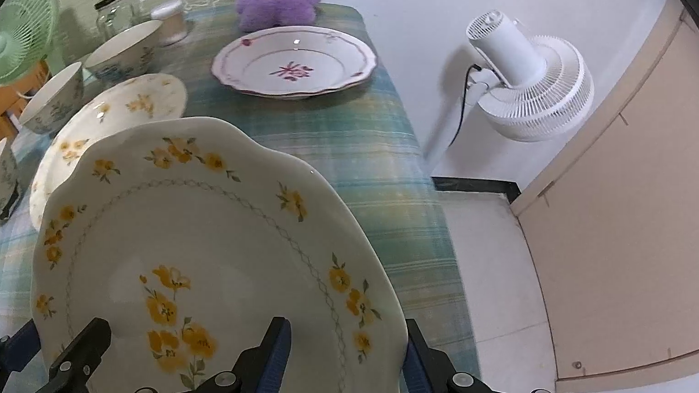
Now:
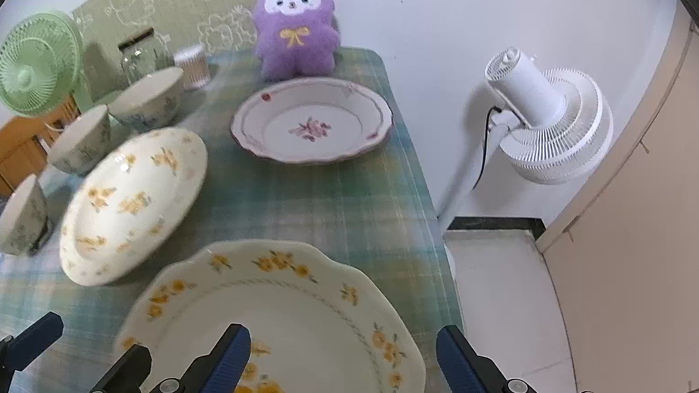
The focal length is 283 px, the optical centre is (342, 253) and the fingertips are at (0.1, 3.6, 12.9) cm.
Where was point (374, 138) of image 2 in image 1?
[359, 75]
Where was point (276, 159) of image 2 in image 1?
[259, 92]
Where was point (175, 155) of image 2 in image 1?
[153, 98]
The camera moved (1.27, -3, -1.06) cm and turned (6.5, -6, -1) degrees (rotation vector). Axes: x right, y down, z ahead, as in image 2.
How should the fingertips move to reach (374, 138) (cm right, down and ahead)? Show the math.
In image 1: (359, 75)
Lens distortion: too large to triangulate
Estimated depth ≈ 25.6 cm
Right of the camera ≈ 3.1 cm
Down from the camera ≈ -11.2 cm
Offset = (right, down, depth) - fingertips = (3.1, -11.2, 25.6) - (0.1, 3.6, 12.9) = (3.0, -14.8, 12.7) cm
Between the fingers? no
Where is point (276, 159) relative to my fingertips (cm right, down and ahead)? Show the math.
In image 1: (259, 92)
Lens distortion: too large to triangulate
Estimated depth ≈ 23.6 cm
Right of the camera ≈ -5.8 cm
Down from the camera ≈ -8.4 cm
Offset = (right, down, depth) - fingertips = (-5.8, -8.4, 23.6) - (0.1, 3.6, 12.9) = (-5.9, -12.0, 10.7) cm
Between the fingers? no
